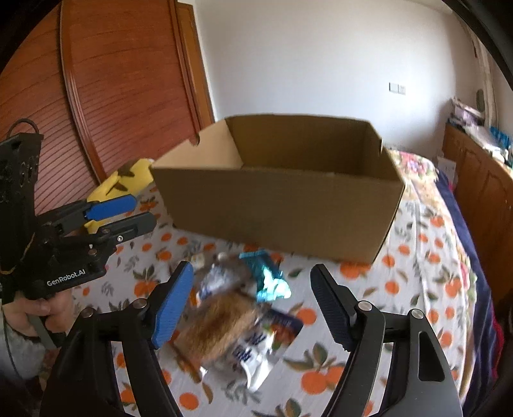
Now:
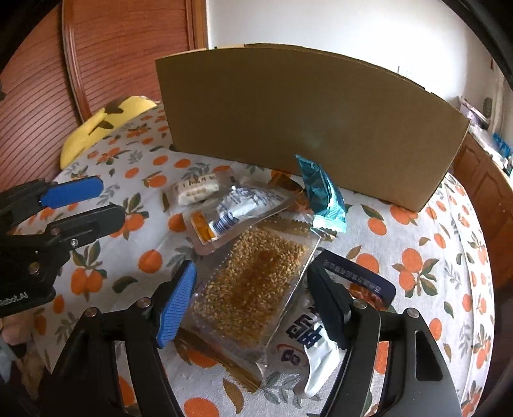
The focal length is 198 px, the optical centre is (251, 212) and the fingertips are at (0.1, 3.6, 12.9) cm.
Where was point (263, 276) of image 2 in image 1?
[219, 325]
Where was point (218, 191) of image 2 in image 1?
[203, 268]
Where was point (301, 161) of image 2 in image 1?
[245, 257]
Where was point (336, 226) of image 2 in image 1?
[271, 298]
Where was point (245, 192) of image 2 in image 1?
[219, 271]
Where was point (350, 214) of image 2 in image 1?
[299, 277]
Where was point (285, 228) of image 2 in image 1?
[238, 300]
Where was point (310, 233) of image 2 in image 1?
[253, 304]
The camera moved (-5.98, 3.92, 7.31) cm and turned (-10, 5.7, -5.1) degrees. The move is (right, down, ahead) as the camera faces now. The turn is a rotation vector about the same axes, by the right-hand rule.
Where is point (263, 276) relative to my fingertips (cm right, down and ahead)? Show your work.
In image 1: (219, 325)
Lens distortion: too large to triangulate
Estimated depth ≈ 10.1 cm
Right of the camera = (x − centre x) × depth / focal length = (263 − 251) × 10.1 / 198 = 0.6 cm
Down from the camera = (y − centre y) × depth / focal length = (276 − 212) × 10.1 / 198 = 3.3 cm
Offset = (right, down, depth) − fingertips = (0.6, 3.3, 10.1) − (0.1, 3.6, 12.9) = (0.5, -0.3, -2.8) cm
If I closed now, would that point be between the fingertips? maybe
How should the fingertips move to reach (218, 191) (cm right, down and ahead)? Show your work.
In image 1: (203, 268)
Lens distortion: too large to triangulate
Estimated depth ≈ 16.7 cm
Right of the camera = (x − centre x) × depth / focal length = (218 − 251) × 16.7 / 198 = -2.8 cm
Down from the camera = (y − centre y) × depth / focal length = (191 − 212) × 16.7 / 198 = -1.8 cm
Offset = (right, down, depth) − fingertips = (-2.8, -1.8, 16.7) − (0.1, 3.6, 12.9) = (-2.9, -5.4, 3.8) cm
If I closed now, would that point be between the fingertips? no
